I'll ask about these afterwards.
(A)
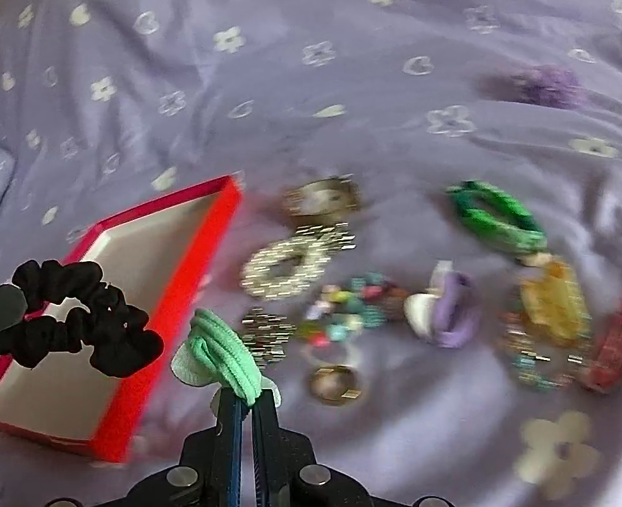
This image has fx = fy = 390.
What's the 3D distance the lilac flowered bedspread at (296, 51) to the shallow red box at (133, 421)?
Somewhere around 52 cm.
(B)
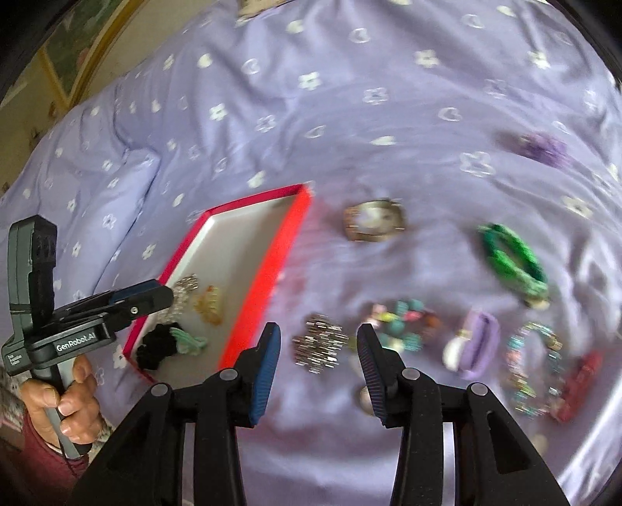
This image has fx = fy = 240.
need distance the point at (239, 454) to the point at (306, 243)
Around 22 cm, point to point.
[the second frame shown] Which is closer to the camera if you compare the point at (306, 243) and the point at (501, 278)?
It's the point at (501, 278).
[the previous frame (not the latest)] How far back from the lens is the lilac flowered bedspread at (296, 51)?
I'd estimate 52 cm.
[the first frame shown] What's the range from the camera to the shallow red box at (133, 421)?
20 cm, roughly.
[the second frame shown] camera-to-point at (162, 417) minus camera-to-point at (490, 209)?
My estimate is -14 cm.
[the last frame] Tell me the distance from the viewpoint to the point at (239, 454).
I'd say 13 cm.
